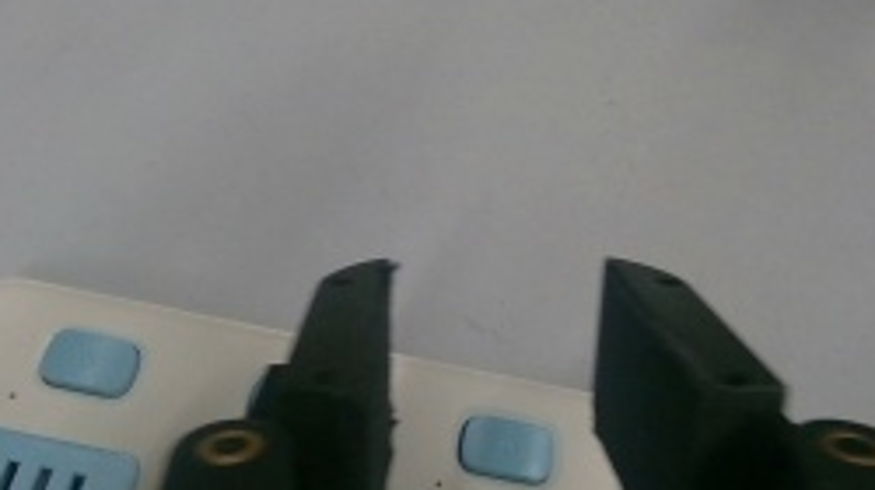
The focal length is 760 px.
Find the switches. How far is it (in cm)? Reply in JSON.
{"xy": [505, 449], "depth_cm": 14.8}
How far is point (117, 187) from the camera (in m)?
0.201
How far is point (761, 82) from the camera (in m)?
0.229
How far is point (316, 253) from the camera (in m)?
0.197
